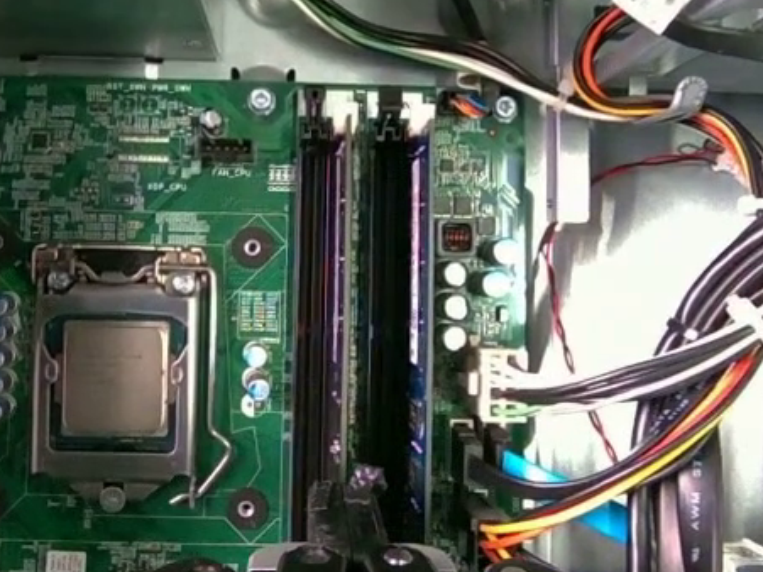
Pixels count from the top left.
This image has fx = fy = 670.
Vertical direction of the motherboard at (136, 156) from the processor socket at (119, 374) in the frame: up
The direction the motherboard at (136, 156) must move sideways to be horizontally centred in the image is right.
